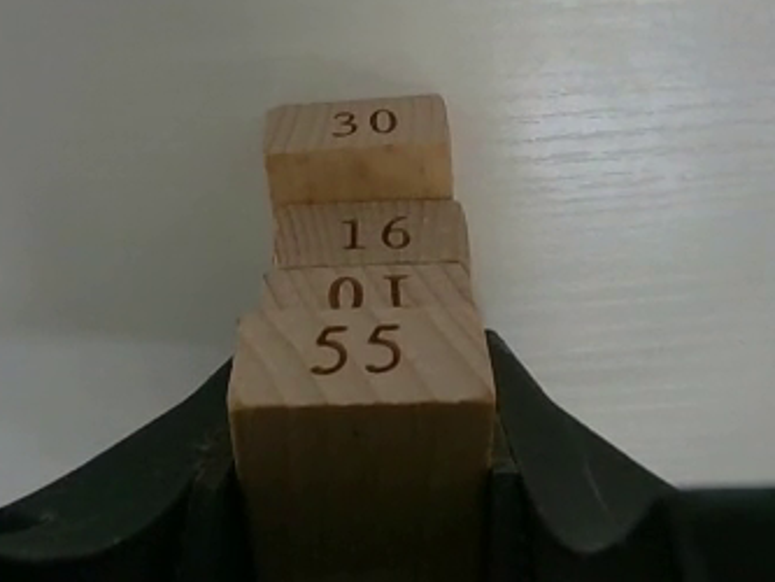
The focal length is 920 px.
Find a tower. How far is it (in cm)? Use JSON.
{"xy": [366, 194], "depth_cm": 12.1}
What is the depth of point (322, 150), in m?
0.12
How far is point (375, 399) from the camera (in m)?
0.08
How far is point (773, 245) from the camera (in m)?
0.15
